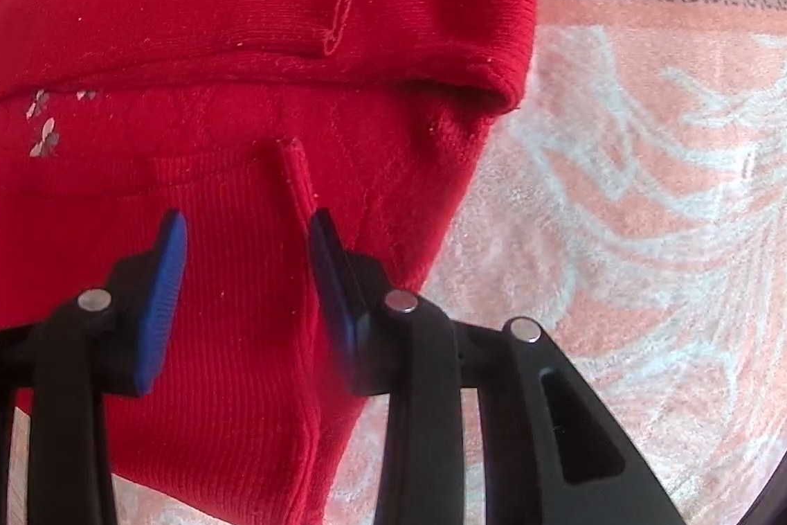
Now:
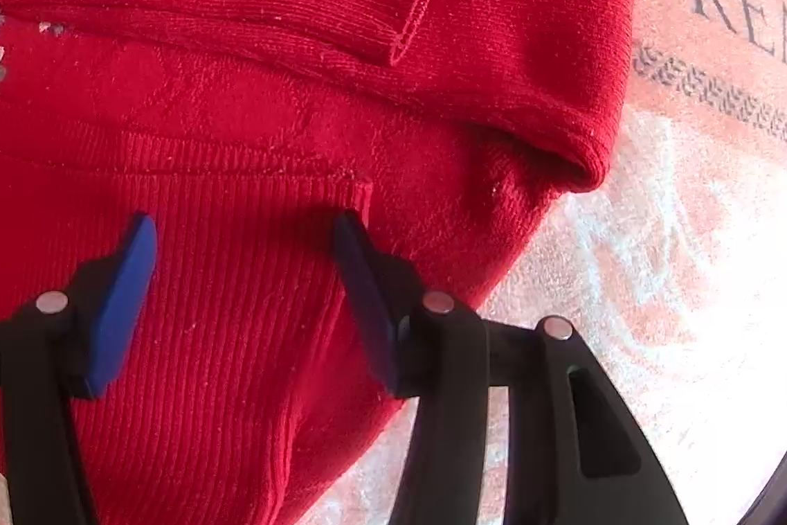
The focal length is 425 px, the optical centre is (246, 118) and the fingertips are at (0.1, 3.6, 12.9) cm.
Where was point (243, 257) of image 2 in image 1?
[251, 231]
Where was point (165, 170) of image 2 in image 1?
[186, 180]
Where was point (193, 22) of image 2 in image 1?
[185, 63]
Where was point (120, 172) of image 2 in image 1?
[153, 190]
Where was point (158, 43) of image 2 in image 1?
[165, 85]
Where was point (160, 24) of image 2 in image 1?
[163, 71]
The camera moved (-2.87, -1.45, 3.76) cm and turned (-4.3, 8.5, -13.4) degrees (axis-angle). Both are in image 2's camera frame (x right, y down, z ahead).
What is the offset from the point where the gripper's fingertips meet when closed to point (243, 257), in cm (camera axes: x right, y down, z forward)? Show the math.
In image 1: (251, 231)
Lens distortion: small
With the camera's turn undone = (251, 231) rotated by (4.3, -8.5, 13.4) degrees = (166, 190)
Shift in x = 166 - 243 = -77 px
Pixels from centre = 166 - 246 = -80 px
Depth = (focal length · move right - pixels from centre · move ahead) / shift = (425 · (-2.87) - (-80) · 3.76) / (-77) = (-1219.75 - (-300.8)) / (-77) = -918.95 / (-77) = 11.9 cm
Right of the camera = (x - centre x) · depth / focal length = (243 - 246) · 11.9 / 425 = -0.1 cm
Down from the camera = (y - centre y) · depth / focal length = (257 - 118) · 11.9 / 425 = 3.9 cm
From the fingertips = (right, down, depth) - fingertips = (-0.1, 3.9, 11.9) - (0.1, 3.6, 12.9) = (-0.2, 0.3, -1.0) cm
If I closed now, would that point be between the fingertips? yes
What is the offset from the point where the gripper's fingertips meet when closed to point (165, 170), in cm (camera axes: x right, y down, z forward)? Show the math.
In image 1: (186, 180)
Lens distortion: small
With the camera's turn undone = (186, 180) rotated by (4.3, -8.5, 13.4) degrees = (111, 126)
Shift in x = 111 - 165 = -54 px
Pixels from centre = 111 - 246 = -135 px
Depth = (focal length · move right - pixels from centre · move ahead) / shift = (425 · (-2.87) - (-135) · 3.76) / (-54) = (-1219.75 - (-507.6)) / (-54) = -712.15 / (-54) = 13.2 cm
Right of the camera = (x - centre x) · depth / focal length = (165 - 246) · 13.2 / 425 = -2.5 cm
Down from the camera = (y - centre y) · depth / focal length = (170 - 118) · 13.2 / 425 = 1.6 cm
From the fingertips = (right, down, depth) - fingertips = (-2.5, 1.6, 13.2) - (0.1, 3.6, 12.9) = (-2.6, -2.0, 0.3) cm
If I closed now, would that point be between the fingertips? no
